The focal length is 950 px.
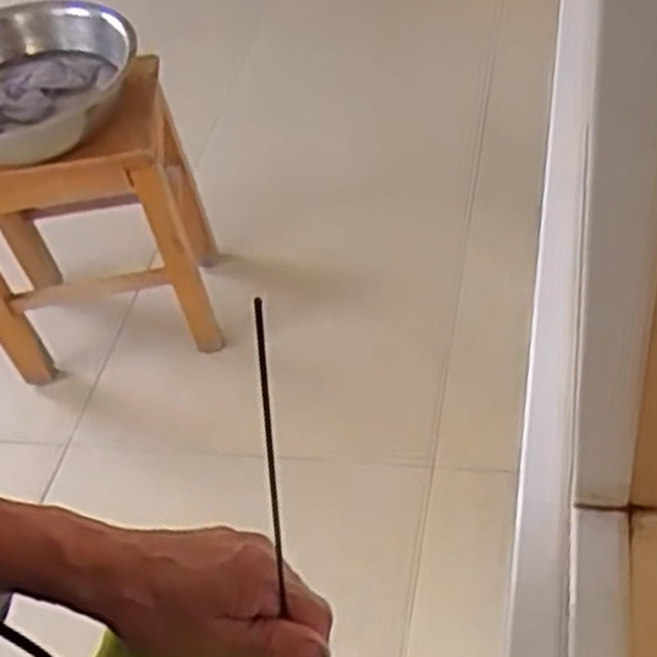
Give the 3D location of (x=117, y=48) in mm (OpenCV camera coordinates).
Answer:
(-305, -417, 1446)

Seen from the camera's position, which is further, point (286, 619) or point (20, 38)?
point (20, 38)

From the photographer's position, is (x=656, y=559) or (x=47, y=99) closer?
(x=656, y=559)

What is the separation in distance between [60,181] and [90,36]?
237 mm

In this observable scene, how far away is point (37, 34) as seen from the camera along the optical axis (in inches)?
58.08

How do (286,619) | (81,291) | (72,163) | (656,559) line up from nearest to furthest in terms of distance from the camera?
(286,619) → (656,559) → (72,163) → (81,291)

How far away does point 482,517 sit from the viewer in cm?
143.3

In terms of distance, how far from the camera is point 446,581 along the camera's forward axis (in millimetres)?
1402

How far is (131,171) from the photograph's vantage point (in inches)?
55.28

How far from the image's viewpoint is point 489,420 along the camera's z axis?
4.932 feet

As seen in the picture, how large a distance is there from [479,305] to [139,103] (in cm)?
66.9

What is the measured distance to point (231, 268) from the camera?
1.835 meters

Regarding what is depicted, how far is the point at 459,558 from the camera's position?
1415 mm

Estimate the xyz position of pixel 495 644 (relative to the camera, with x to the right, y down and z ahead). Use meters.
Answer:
(0.237, 0.441, 1.322)

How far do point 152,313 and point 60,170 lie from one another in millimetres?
396

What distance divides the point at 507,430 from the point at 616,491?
983 mm

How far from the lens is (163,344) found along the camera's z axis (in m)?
1.748

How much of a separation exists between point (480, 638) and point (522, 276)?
63.6 cm

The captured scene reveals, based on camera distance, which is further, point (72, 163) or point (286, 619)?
point (72, 163)

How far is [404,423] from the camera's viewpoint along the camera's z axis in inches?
61.81

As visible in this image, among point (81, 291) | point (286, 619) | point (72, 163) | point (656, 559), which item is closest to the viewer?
point (286, 619)

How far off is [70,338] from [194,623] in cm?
136.9

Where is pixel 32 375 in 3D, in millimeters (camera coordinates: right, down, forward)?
(-498, 78, 1720)
